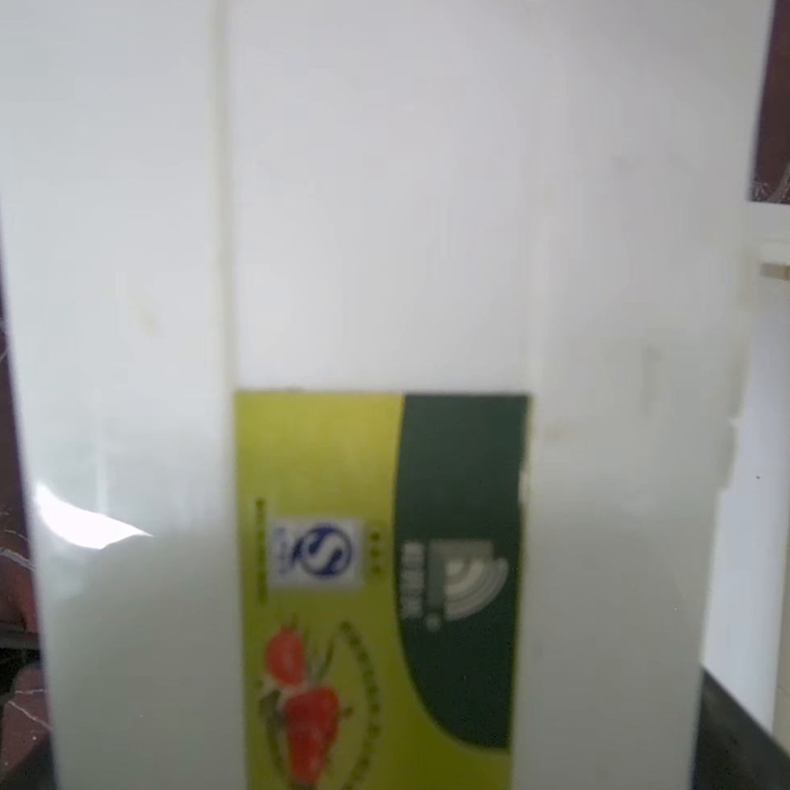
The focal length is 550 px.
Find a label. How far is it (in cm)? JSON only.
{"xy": [377, 480], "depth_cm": 5.7}
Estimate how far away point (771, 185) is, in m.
0.261
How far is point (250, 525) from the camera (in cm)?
5.7
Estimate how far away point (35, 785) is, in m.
0.060
